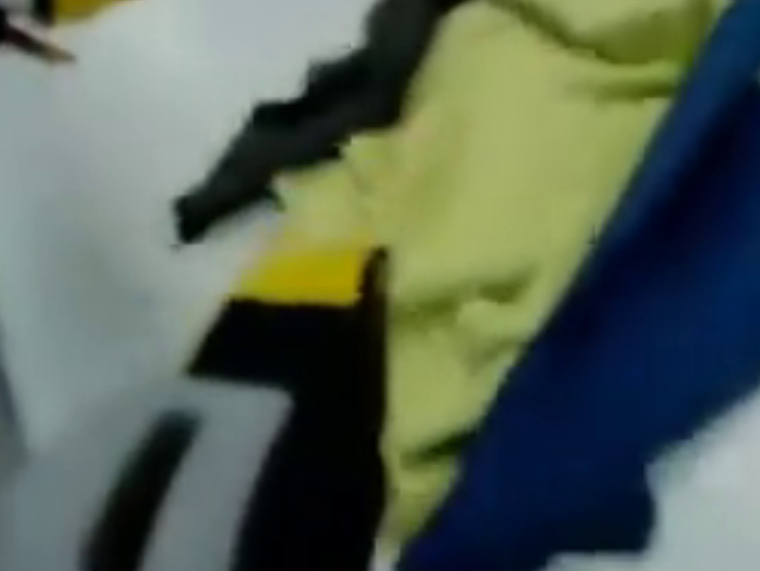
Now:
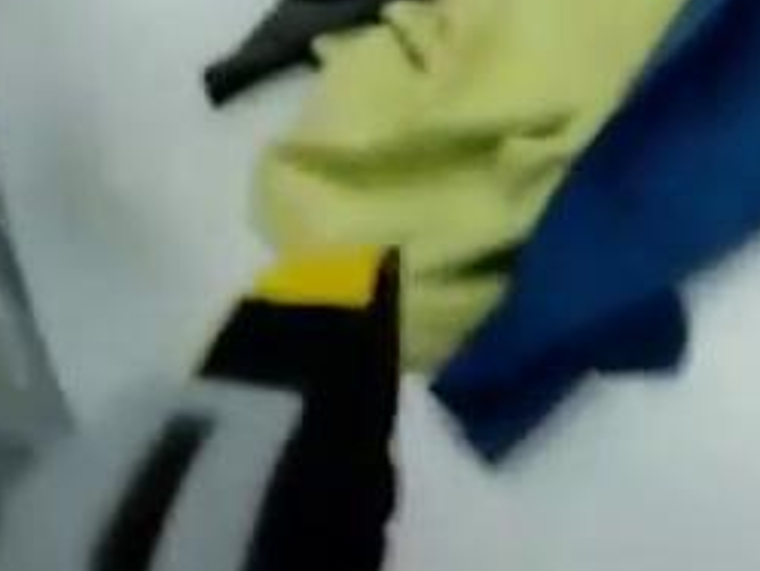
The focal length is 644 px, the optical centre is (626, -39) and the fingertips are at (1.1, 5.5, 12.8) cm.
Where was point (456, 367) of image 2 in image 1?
[418, 547]
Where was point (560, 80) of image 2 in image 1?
[521, 230]
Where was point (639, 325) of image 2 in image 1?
[606, 508]
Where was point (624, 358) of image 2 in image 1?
[591, 541]
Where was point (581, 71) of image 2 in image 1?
[544, 218]
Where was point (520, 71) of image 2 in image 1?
[478, 220]
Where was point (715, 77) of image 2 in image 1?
[689, 219]
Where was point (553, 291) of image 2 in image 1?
[515, 471]
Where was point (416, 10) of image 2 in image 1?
[372, 146]
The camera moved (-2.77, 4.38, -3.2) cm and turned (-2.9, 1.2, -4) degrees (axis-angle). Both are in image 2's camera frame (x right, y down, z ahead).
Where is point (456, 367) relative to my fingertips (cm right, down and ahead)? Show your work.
In image 1: (418, 547)
Lens distortion: too large to triangulate
Depth by eye: about 16.2 cm
Right of the camera: about -5.1 cm
Down from the camera: about 12.3 cm
From the fingertips = (right, down, depth) - fingertips = (-5.1, 12.3, 16.2) - (1.1, 5.5, 12.8) = (-6.2, 6.8, 3.4) cm
Between the fingers? no
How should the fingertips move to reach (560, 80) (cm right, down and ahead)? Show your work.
In image 1: (521, 230)
Lens distortion: too large to triangulate
Depth by eye: about 29.9 cm
Right of the camera = (x - centre x) * depth / focal length = (560 - 626) * 29.9 / 644 = -3.1 cm
Down from the camera = (y - centre y) * depth / focal length = (80 - (-39)) * 29.9 / 644 = 5.5 cm
From the fingertips = (right, down, depth) - fingertips = (-3.1, 5.5, 29.9) - (1.1, 5.5, 12.8) = (-4.2, 0.0, 17.1) cm
Between the fingers? no
